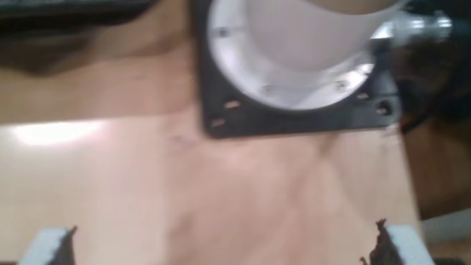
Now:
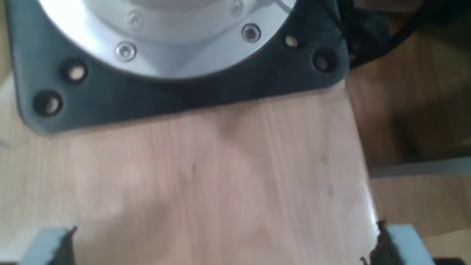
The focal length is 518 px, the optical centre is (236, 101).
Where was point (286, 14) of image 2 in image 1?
[364, 77]
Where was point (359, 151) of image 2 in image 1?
[405, 171]
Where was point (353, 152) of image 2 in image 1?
[400, 171]
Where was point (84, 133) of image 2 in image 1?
[234, 141]
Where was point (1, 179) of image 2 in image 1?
[184, 164]
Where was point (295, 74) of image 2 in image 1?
[364, 118]
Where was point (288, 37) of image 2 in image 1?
[364, 92]
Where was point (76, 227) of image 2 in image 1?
[227, 198]
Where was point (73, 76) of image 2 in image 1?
[231, 105]
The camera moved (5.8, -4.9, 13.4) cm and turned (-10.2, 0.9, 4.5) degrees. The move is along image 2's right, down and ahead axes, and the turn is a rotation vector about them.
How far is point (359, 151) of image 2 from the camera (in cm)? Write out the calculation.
In image 1: (405, 171)
Lens distortion: small
Corrected for the turn = (405, 171) rotated by (10.2, -0.9, -4.5) degrees = (396, 65)
Disparity in y = 65 - 151 = -86 px
Pixels from centre = 65 - 101 = -36 px
Depth = (focal length × move down - pixels from centre × move ahead) / disparity = (518 × (-4.9) - (-36) × 13.4) / (-86) = (-2538.2 - (-482.4)) / (-86) = -2055.8 / (-86) = 23.9 cm
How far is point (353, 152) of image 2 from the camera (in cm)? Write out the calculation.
In image 1: (400, 171)
Lens distortion: small
Corrected for the turn = (400, 171) rotated by (10.2, -0.9, -4.5) degrees = (391, 66)
Disparity in y = 66 - 152 = -86 px
Pixels from centre = 66 - 101 = -35 px
Depth = (focal length × move down - pixels from centre × move ahead) / disparity = (518 × (-4.9) - (-35) × 13.4) / (-86) = (-2538.2 - (-469)) / (-86) = -2069.2 / (-86) = 24.1 cm
